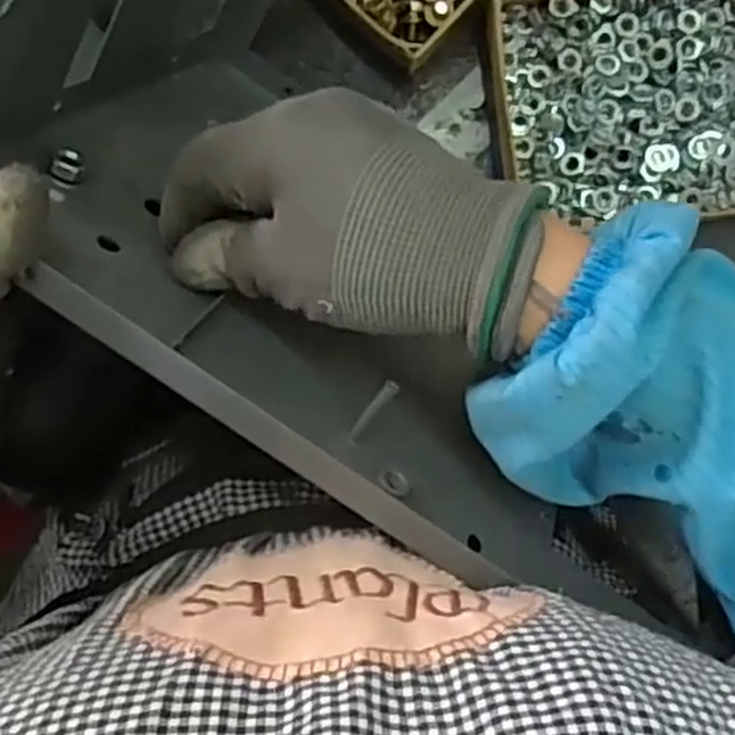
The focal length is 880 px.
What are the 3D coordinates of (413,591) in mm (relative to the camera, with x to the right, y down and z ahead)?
(15, 67, 263)

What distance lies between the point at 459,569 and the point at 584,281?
10.6 cm

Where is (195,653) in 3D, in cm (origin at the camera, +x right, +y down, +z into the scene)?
(-4.2, 7.2, 22.7)

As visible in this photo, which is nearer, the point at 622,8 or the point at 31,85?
the point at 31,85

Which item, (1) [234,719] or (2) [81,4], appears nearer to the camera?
(1) [234,719]

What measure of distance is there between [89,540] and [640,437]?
0.23 m

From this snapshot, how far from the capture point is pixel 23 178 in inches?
10.85

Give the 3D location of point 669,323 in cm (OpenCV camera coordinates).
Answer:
(9.2, -1.3, 26.0)

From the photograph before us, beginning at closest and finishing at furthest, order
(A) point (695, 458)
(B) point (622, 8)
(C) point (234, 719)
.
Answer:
(C) point (234, 719), (A) point (695, 458), (B) point (622, 8)

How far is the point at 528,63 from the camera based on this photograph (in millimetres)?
488

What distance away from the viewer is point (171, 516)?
37.3 centimetres

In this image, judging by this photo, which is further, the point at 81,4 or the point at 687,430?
the point at 81,4

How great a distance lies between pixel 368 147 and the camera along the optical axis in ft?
0.90

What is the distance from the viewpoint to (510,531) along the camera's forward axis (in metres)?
0.34

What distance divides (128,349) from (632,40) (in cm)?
34.5

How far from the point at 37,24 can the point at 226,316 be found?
11.6 centimetres

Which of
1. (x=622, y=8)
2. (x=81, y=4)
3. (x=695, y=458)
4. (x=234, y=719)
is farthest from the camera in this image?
(x=622, y=8)

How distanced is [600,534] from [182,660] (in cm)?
25.4

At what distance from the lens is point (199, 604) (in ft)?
0.85

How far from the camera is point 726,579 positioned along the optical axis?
0.30m

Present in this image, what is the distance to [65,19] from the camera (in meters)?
0.32

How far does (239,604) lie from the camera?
257 mm
